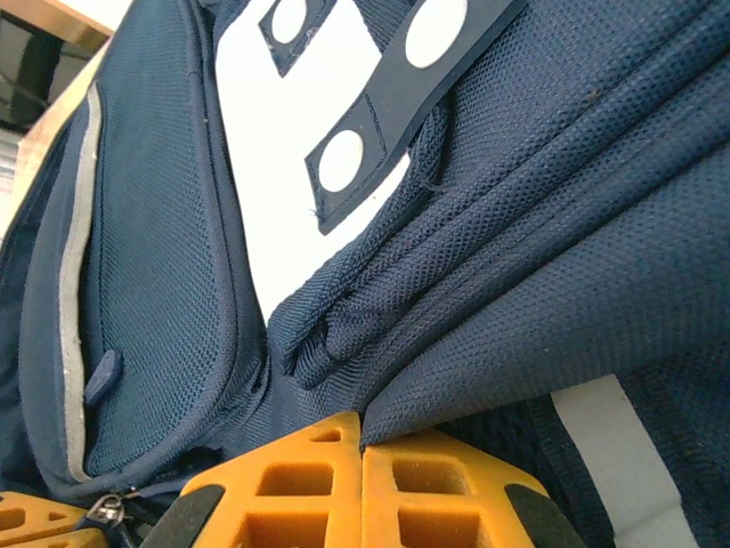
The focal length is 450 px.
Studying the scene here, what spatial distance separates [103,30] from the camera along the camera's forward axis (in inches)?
20.88

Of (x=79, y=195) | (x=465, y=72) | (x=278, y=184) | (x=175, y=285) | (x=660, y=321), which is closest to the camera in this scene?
(x=660, y=321)

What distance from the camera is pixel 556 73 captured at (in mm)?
71

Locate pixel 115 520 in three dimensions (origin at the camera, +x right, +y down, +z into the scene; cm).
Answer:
(-8.4, 8.5, 15.2)

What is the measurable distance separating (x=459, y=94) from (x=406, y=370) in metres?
0.053

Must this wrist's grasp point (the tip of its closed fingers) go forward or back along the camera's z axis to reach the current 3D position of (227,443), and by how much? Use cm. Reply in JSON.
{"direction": "forward", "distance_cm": 3.6}

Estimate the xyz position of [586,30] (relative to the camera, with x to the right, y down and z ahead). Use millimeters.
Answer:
(34, -36, 67)

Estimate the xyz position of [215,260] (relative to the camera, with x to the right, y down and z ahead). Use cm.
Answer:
(-4.5, -0.3, 13.9)

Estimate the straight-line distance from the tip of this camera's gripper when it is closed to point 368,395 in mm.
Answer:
11

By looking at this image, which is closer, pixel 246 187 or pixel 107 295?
pixel 246 187

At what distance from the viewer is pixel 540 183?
0.225 feet

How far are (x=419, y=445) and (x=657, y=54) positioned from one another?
2.67 inches

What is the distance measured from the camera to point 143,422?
150 millimetres

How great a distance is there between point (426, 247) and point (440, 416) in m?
0.029

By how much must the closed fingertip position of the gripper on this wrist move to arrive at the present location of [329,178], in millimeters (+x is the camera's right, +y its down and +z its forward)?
(-8, -54, 4)

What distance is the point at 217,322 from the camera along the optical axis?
0.132 metres

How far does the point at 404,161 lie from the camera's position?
88 mm

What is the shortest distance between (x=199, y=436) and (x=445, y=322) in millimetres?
92

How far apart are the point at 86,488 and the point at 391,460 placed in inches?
5.82

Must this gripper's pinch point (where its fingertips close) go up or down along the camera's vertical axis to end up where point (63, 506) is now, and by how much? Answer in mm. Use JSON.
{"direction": "down", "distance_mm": 52}

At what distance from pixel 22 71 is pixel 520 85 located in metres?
2.709

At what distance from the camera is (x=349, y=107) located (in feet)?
0.313

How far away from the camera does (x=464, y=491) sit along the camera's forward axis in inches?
2.62

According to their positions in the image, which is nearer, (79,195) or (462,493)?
(462,493)

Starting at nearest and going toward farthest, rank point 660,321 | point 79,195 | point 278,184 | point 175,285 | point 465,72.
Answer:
point 660,321 → point 465,72 → point 278,184 → point 175,285 → point 79,195

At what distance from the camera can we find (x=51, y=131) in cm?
52.2

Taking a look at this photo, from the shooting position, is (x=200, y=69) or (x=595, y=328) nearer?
(x=595, y=328)
